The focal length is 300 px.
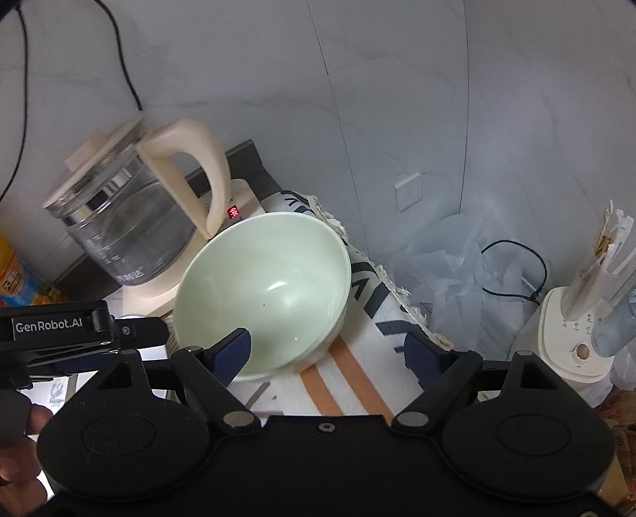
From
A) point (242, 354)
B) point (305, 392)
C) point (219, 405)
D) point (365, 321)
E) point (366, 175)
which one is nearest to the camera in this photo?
point (219, 405)

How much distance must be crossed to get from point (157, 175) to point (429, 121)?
590 millimetres

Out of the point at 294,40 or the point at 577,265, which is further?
the point at 577,265

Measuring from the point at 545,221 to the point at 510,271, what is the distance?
0.189m

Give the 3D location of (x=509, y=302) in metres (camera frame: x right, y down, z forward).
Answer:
(0.500, 0.109, 0.692)

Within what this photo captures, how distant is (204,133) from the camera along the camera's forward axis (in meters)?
0.230

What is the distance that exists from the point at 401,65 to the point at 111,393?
0.620m

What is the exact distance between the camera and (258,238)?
266mm

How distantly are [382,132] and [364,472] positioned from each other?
61.0 cm

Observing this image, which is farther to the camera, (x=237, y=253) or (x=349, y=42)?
(x=349, y=42)

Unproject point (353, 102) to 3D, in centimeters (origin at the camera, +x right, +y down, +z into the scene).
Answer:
(4.9, -29.1, 48.2)

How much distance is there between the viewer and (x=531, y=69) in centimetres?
39.4

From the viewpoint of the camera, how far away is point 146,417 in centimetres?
4.9

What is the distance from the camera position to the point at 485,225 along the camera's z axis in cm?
78.3

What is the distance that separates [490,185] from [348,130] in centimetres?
46.9

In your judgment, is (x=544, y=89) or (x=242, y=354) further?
(x=544, y=89)

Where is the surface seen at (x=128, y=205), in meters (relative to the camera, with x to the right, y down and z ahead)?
(-0.182, -0.053, 0.225)

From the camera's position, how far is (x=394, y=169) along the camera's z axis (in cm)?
64.7

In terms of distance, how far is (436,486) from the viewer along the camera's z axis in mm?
37

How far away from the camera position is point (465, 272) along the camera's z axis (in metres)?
0.739

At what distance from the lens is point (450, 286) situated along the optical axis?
0.740 meters

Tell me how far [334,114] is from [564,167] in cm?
50.8

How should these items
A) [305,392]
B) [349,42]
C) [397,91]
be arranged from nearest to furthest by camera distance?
[305,392] → [349,42] → [397,91]
